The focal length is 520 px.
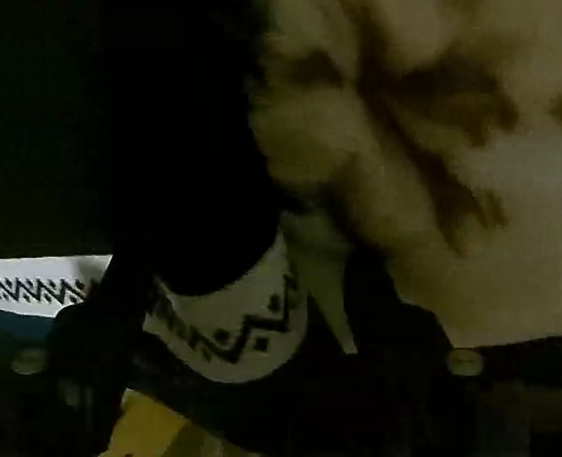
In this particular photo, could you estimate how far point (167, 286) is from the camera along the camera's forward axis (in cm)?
12.0

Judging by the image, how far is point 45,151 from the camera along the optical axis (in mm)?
118

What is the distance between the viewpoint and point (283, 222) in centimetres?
12.0

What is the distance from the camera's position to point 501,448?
63mm

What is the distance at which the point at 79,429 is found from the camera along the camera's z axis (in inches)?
2.85
